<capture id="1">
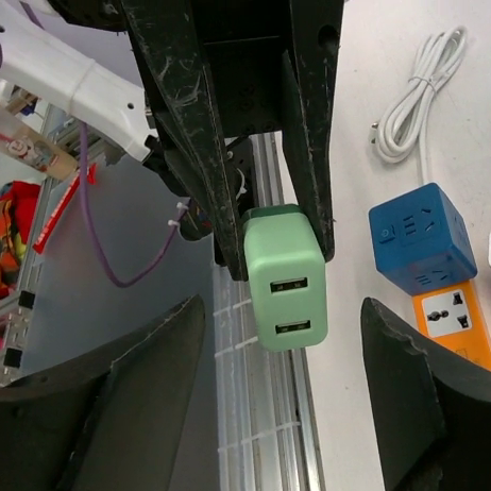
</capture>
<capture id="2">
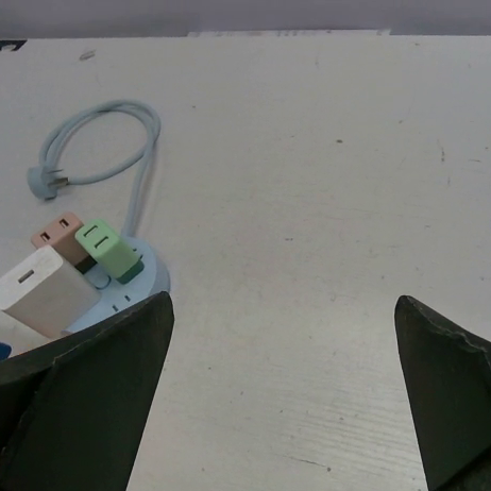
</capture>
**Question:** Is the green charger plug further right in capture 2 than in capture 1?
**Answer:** no

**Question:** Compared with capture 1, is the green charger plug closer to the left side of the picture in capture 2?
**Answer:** yes

